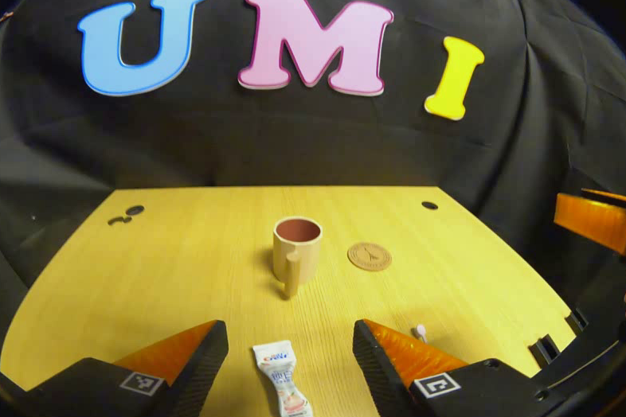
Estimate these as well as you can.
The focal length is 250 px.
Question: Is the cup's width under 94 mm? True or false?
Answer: true

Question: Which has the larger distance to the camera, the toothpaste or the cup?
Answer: the cup

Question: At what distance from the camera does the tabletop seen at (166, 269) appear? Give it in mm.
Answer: 421 mm

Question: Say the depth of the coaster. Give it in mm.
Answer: 492 mm

